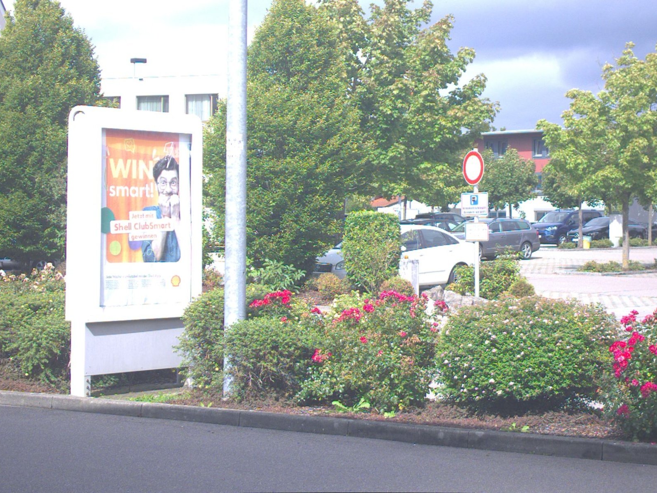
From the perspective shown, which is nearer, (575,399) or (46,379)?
(575,399)

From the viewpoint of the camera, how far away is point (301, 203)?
26.5m

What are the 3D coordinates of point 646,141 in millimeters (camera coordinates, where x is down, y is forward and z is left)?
(-2779, 37329, -8464)

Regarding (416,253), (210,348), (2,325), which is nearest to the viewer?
(210,348)

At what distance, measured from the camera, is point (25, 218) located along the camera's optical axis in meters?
32.0

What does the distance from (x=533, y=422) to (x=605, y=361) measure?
71cm

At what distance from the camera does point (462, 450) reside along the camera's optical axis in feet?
32.3

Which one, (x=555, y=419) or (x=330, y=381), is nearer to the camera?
(x=555, y=419)

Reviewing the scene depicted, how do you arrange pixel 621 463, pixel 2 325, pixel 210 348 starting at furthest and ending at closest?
pixel 2 325, pixel 210 348, pixel 621 463

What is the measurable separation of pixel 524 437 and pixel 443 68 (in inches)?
878

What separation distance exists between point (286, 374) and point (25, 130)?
71.7ft

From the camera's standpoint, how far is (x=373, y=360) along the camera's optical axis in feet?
35.9

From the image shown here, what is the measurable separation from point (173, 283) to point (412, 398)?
3688 mm

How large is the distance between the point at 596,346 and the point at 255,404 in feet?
9.76

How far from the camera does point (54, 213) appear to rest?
32.2 m

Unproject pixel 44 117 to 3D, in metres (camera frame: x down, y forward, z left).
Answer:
(-2.92, 32.20, 6.49)

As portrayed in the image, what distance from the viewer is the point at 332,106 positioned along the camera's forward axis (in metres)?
26.8

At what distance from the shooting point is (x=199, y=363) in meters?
13.8

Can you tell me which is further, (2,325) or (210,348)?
(2,325)

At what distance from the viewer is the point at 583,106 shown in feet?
132

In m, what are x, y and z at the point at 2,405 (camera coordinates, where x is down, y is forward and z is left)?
(1.38, 12.39, 2.86)

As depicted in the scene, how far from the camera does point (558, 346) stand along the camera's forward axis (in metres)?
10.2

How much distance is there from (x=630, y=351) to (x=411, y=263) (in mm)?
17237
